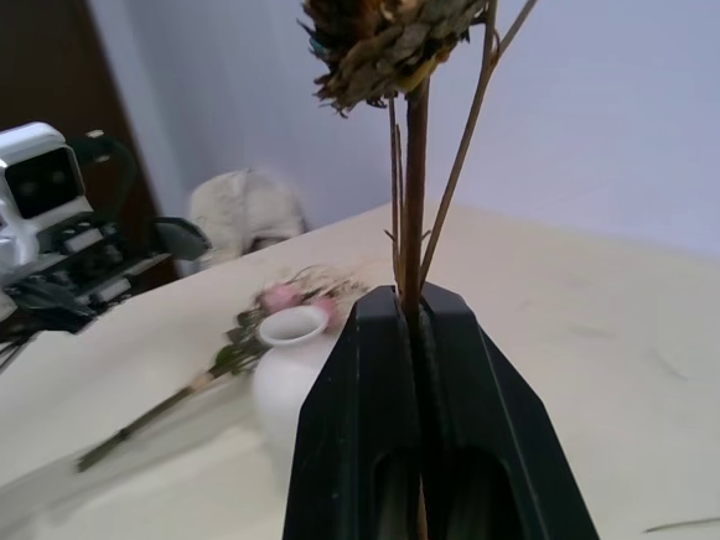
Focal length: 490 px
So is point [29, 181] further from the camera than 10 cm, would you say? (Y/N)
Y
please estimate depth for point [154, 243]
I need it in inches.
Maybe 12.6 in.
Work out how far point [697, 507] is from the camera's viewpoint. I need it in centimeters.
That's 30.2 cm.
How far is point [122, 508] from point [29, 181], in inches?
That's roughly 10.0 in.
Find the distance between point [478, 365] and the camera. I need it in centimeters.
6.8 cm.
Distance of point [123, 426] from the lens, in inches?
About 17.8 in.
